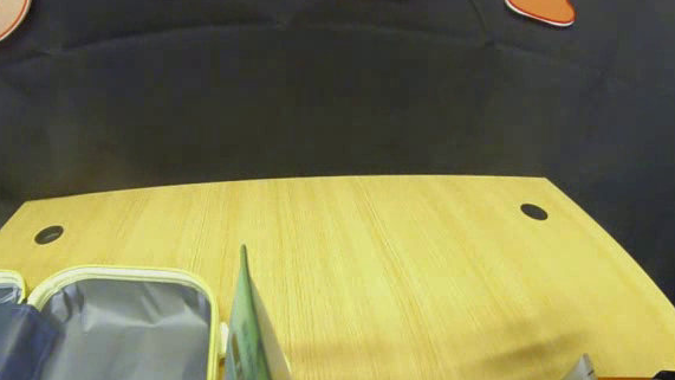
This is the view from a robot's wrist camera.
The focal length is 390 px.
In this image, the depth of the open suitcase located at (52, 366) is roughly 11.0in.
Seen from the camera, the table located at (419, 284) lies at a depth of 18.7in.
The point at (367, 6) sits 19.8in from the camera.
distance from the point at (367, 6) to the table located at (419, 284) is roughly 17.8in
The point at (82, 186) has a depth from the camera of 23.5in.
